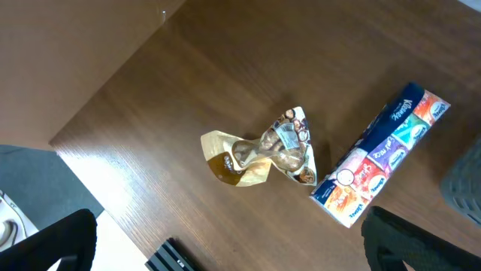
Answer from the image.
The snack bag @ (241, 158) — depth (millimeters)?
~438 mm

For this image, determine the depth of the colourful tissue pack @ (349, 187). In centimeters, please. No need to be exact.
~39 cm

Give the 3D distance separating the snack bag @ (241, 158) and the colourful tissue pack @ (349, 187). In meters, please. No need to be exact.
~0.19 m

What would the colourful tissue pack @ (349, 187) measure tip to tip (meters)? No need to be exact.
~0.26 m

